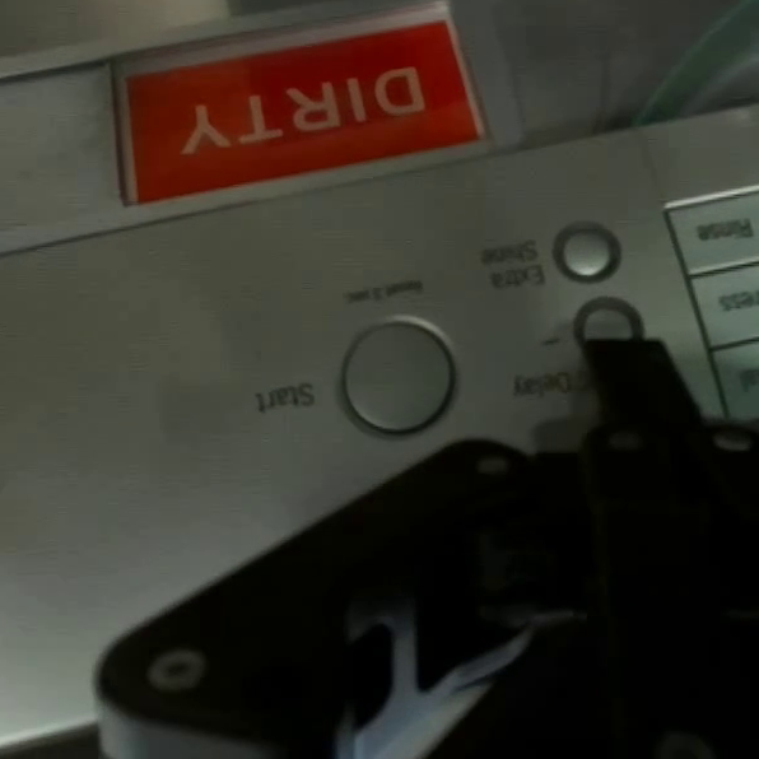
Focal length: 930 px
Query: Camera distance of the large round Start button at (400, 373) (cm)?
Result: Around 17.7 cm
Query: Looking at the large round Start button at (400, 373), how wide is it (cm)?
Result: Around 2.2 cm
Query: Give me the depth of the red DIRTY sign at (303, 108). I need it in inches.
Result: Around 8.2 in
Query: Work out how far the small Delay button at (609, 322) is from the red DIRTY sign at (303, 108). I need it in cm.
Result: Around 8.3 cm
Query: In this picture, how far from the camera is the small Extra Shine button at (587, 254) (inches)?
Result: Around 7.3 in
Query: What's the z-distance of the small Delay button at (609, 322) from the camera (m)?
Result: Around 0.180 m
